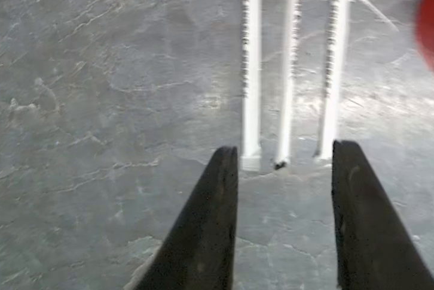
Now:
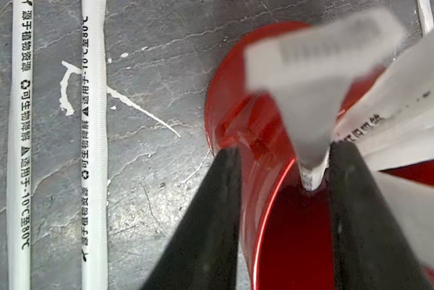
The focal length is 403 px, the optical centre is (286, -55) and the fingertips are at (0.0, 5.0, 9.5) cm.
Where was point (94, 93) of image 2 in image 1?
out of view
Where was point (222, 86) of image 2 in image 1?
out of view
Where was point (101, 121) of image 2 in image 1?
[346, 8]
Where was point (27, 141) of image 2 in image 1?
[299, 12]
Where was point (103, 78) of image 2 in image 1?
out of view
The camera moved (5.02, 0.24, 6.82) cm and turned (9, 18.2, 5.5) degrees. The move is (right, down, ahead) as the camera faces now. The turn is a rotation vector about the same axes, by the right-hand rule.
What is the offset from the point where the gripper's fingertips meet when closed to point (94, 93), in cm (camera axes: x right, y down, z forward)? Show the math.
Match in image 1: out of view, so can't triangulate
Depth: about 19.6 cm
Right of the camera: about -9.4 cm
Down from the camera: about 6.8 cm
Offset = (right, down, depth) - fingertips = (-9.4, 6.8, 19.6) - (0.0, 5.0, 9.5) = (-9.4, 1.8, 10.1) cm
Between the fingers? no
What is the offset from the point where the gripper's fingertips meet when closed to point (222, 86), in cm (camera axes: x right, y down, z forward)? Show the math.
Match in image 1: out of view, so can't triangulate
Depth: about 20.6 cm
Right of the camera: about -3.3 cm
Down from the camera: about 6.8 cm
Offset = (right, down, depth) - fingertips = (-3.3, 6.8, 20.6) - (0.0, 5.0, 9.5) = (-3.3, 1.8, 11.1) cm
Between the fingers? no
